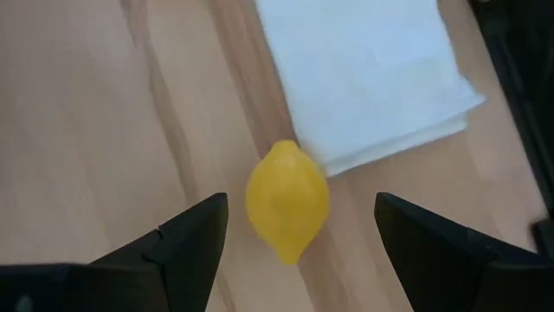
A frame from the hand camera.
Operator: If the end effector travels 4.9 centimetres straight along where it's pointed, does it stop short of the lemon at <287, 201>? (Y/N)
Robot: N.
